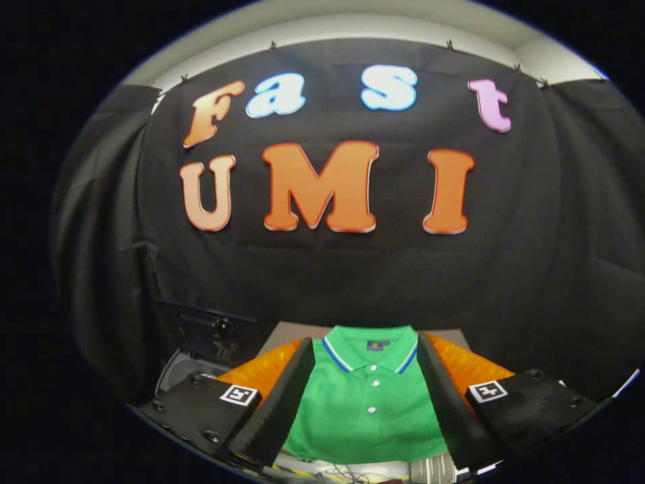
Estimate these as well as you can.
[request] What's the spatial distance between the surface at 359,99 and the grey tabletop at 287,331? Answer in millimeters.
[reply] 852 mm
[request] Does the grey tabletop at 287,331 lie farther from the camera than the surface at 234,243?
[reply] no
[request] What's the range from the camera to the surface at 316,195? Answer in millimeters.
[reply] 725 mm
[request] How far does the camera sit from the surface at 206,209? Answer in millimeters.
[reply] 820 mm
